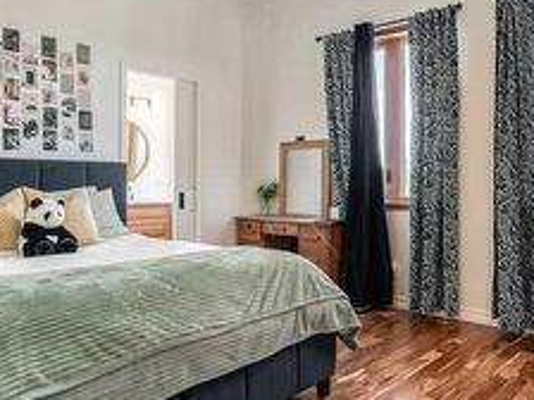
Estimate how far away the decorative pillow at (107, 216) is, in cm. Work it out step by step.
Edges: (101, 189), (114, 237)
Real size ≈ 32.9 cm
Size in the image = √((114 - 101)² + (237 - 189)²) = 50 px
Focal length ≈ 520 px
Depth = focal length · real size / size in the image = 520 · 32.9 / 50 = 342.2 cm
